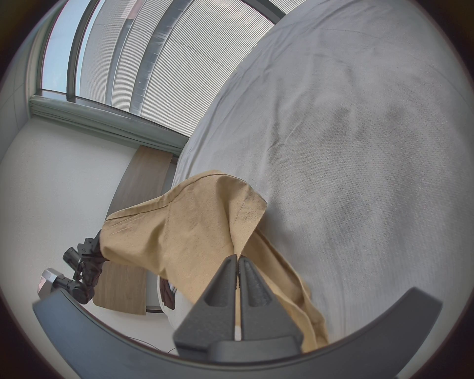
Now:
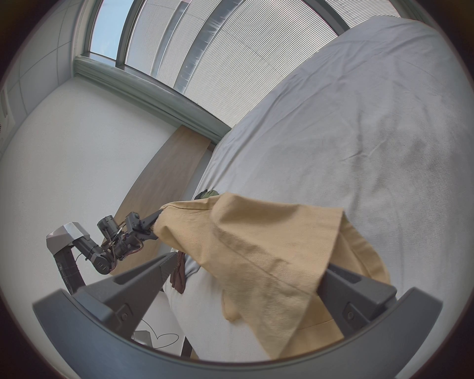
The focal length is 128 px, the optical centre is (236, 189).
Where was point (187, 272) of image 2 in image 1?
[171, 288]
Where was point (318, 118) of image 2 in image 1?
[246, 115]
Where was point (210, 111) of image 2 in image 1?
[165, 126]
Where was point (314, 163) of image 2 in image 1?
[242, 162]
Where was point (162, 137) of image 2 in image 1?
[124, 161]
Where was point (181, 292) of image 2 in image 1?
[173, 308]
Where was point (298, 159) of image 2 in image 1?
[232, 161]
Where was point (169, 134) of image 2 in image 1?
[130, 157]
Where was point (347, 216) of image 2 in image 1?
[268, 212]
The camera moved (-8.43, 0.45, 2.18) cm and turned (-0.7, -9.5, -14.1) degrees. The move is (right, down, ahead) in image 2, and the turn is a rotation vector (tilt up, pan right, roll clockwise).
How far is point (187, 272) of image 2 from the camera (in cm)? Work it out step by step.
Same point in image 1: (171, 288)
Lens distortion: too large to triangulate
Depth by eye: about 41.7 cm
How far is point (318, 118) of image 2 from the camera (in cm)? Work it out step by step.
Same point in image 1: (246, 115)
Lens distortion: too large to triangulate
Depth by eye: about 25.8 cm
